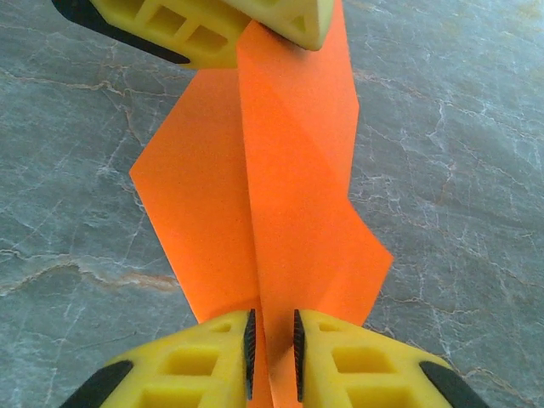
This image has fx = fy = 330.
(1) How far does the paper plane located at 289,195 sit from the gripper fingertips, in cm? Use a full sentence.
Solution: The Euclidean distance from the gripper fingertips to the paper plane located at 289,195 is 3.8 centimetres.
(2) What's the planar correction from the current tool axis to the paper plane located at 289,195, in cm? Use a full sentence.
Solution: To line the gripper up with the paper plane located at 289,195 in its own frame, it should move 0.4 centimetres right and 3.1 centimetres up.
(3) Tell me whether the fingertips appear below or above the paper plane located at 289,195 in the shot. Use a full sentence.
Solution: In the shot, the fingertips are below the paper plane located at 289,195.
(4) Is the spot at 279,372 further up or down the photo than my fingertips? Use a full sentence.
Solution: The spot at 279,372 is further down in the photo.
